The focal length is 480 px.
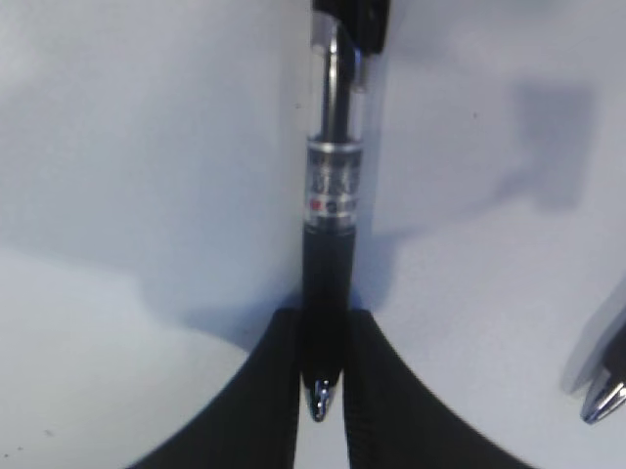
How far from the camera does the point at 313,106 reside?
0.10 m

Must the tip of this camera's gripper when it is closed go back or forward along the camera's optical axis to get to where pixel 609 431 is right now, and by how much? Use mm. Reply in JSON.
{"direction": "forward", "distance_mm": 21}

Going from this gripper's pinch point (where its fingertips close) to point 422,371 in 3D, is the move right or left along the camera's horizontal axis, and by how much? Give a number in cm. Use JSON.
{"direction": "right", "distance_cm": 2.7}

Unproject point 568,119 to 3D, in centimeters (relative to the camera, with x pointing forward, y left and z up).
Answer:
(10.6, -5.6, 2.2)

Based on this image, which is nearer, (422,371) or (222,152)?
(222,152)

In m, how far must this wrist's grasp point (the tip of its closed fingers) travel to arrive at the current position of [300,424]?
0.03

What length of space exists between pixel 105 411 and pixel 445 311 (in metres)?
0.09

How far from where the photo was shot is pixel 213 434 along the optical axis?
69 mm

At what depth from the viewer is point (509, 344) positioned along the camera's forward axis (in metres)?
0.13

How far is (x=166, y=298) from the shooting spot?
11.4 centimetres

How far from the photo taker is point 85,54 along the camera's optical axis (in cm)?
9.4

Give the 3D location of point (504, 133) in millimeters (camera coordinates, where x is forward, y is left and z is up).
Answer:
(106, -42, 19)

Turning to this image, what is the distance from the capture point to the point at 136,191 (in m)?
0.10

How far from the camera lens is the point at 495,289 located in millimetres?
121

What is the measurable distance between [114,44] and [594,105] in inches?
3.94

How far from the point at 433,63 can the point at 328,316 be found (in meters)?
0.06

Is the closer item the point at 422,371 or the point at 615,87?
the point at 615,87

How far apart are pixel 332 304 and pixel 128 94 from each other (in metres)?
0.06

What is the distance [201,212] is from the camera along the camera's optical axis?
0.11m

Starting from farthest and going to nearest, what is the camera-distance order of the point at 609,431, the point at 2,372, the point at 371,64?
the point at 609,431, the point at 2,372, the point at 371,64

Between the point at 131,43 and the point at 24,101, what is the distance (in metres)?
0.02

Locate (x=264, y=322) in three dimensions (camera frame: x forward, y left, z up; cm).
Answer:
(11.9, 1.2, -2.6)

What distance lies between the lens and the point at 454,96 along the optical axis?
0.10 m

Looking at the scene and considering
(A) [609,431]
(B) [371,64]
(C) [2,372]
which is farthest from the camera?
(A) [609,431]

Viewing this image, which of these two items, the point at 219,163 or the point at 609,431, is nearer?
the point at 219,163

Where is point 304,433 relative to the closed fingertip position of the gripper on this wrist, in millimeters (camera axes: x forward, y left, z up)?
(12, 5, -27)
